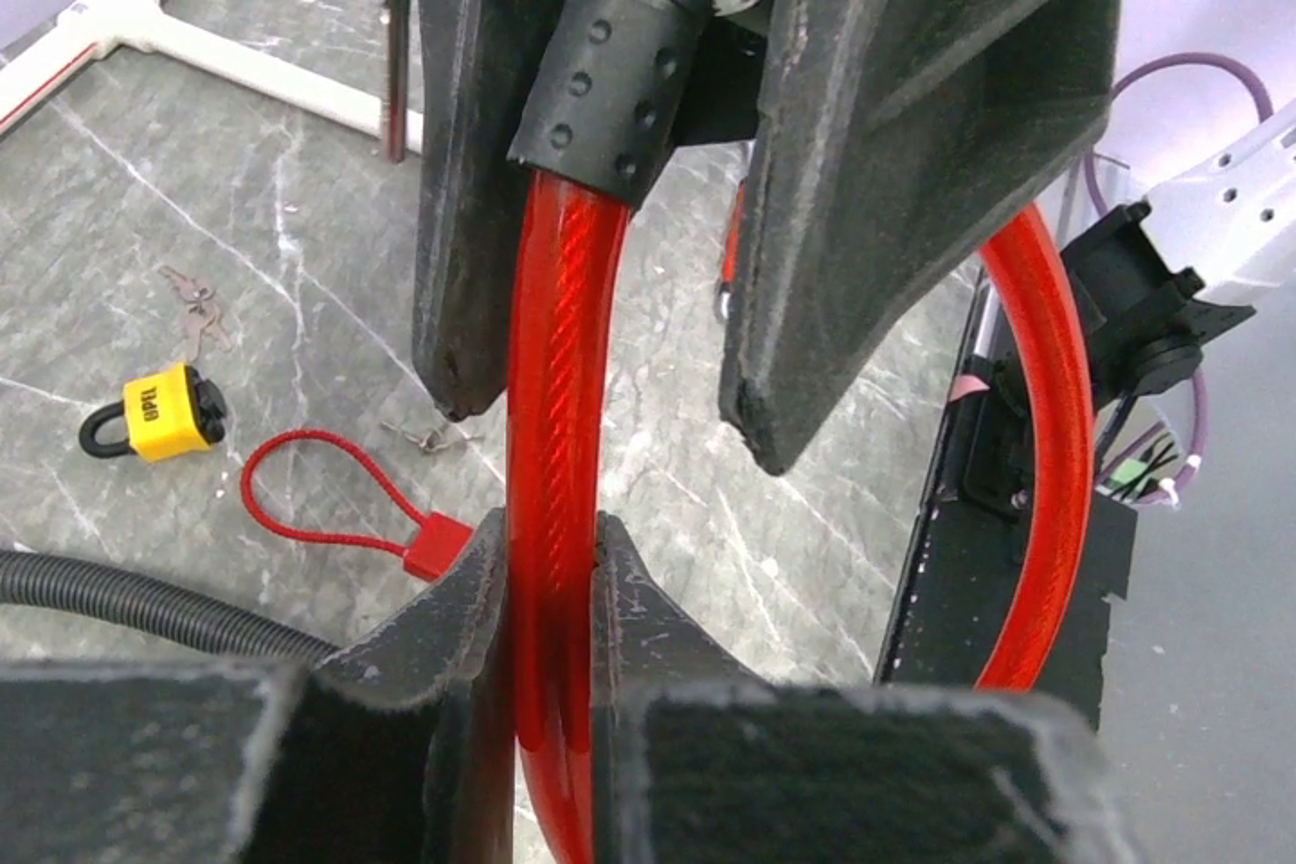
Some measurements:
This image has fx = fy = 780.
How long is the yellow padlock @ (x=171, y=409) in reality (centimetres)? Leave out the unit.

7.6

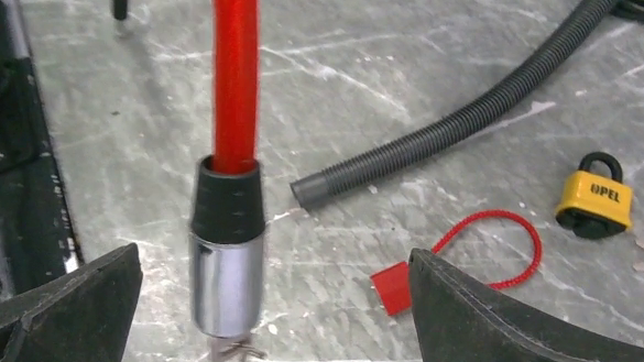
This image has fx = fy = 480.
How long is the yellow plastic-cased padlock @ (x=595, y=208) in reality (centimetres)? Leave out the unit.

7.2

